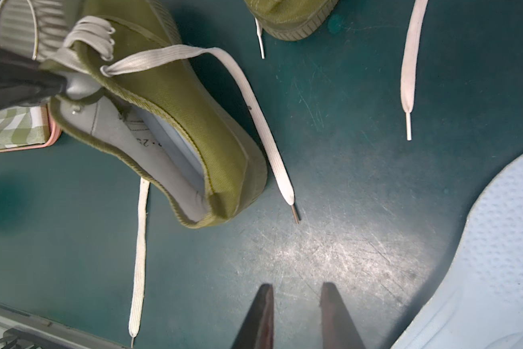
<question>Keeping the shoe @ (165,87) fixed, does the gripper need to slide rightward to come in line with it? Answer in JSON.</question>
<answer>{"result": false}</answer>
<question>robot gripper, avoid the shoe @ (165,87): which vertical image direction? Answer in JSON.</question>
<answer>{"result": "down"}</answer>
